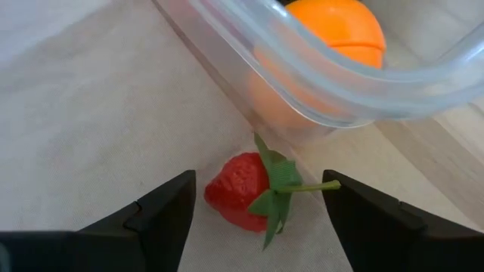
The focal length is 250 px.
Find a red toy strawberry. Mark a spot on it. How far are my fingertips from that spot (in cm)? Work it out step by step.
Where the fingertips would meet: pixel (264, 179), depth ≈ 10.9 cm
Red toy strawberry: pixel (249, 191), depth ≈ 9.7 cm
Forward = object depth − fingertip depth = 9.7 − 10.9 = -1.2 cm
Right of the fingertips ≈ -0.7 cm
Down from the fingertips ≈ 0.3 cm
Straight-line distance = √(forward² + right² + down²) = √((-1.2)² + (-0.7)² + 0.3²) = 1.4 cm
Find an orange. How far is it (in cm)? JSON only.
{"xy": [340, 21], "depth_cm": 8.8}
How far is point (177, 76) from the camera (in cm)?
13.9
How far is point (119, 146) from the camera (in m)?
0.126
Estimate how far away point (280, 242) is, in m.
0.113
